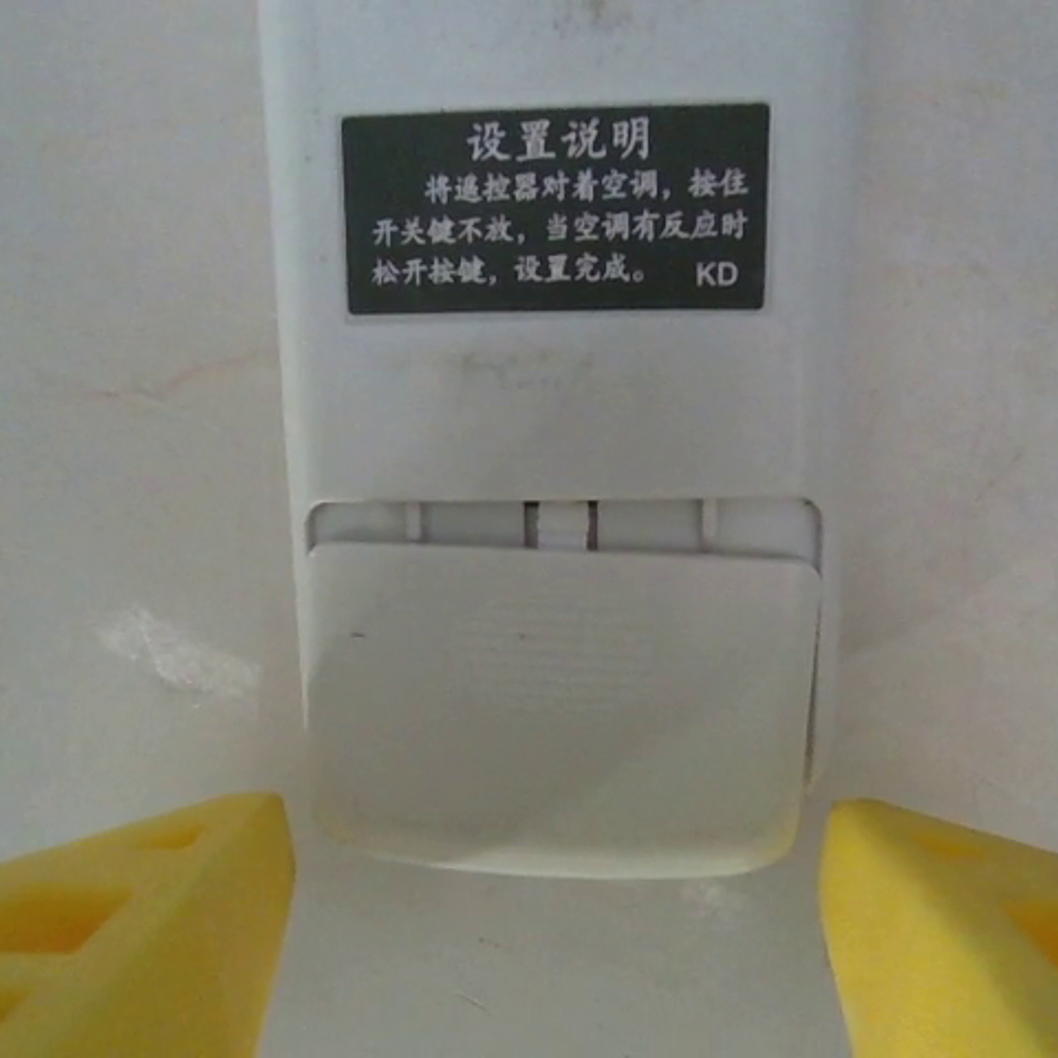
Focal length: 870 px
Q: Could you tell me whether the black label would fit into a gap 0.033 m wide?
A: Yep
